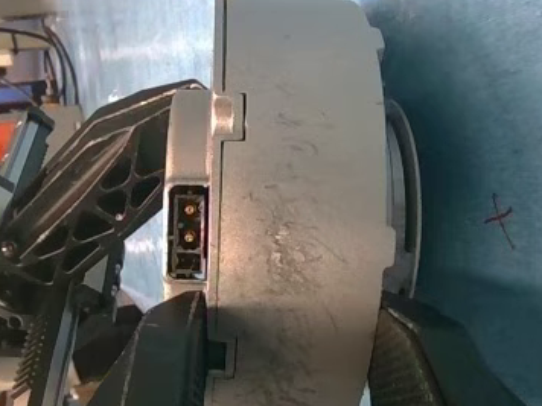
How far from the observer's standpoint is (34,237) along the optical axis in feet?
0.49

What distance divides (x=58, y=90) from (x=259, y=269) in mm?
777

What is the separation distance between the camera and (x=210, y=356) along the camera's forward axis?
0.09 m

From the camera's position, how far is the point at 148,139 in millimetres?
131

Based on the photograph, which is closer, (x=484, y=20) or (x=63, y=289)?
(x=484, y=20)

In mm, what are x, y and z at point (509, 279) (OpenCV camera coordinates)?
(42, 14, 110)

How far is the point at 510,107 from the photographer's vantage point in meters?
0.11

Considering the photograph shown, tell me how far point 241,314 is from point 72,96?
724 millimetres

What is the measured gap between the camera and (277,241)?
0.09 metres

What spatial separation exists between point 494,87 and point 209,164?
0.05m

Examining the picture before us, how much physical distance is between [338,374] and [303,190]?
28 millimetres

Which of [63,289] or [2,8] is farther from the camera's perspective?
[2,8]

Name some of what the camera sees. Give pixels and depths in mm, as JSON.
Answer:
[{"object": "housing", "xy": [290, 181], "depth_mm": 90}]

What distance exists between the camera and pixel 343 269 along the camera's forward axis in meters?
0.09

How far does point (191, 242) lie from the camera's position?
0.10 metres

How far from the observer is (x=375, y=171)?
91mm

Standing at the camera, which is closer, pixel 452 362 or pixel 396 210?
pixel 452 362

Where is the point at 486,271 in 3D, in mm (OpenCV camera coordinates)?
(40, 13, 115)
